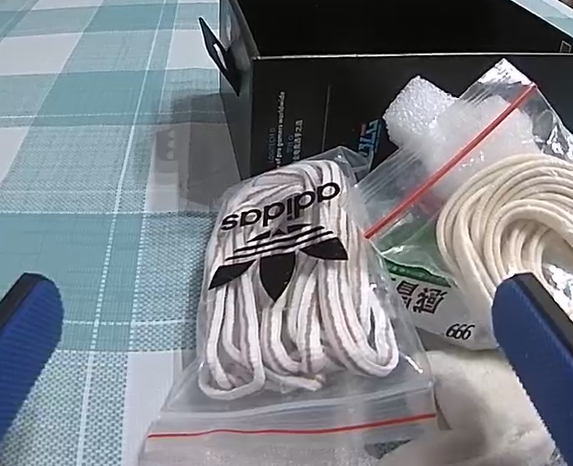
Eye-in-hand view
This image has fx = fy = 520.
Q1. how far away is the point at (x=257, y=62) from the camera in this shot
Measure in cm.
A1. 18.1 cm

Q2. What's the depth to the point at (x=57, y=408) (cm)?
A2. 15.0 cm

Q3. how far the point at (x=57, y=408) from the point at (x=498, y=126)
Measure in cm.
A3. 17.0 cm

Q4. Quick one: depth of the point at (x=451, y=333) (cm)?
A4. 14.7 cm

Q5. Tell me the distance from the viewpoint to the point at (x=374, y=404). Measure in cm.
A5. 13.7 cm

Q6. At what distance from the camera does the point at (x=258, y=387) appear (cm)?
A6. 14.3 cm

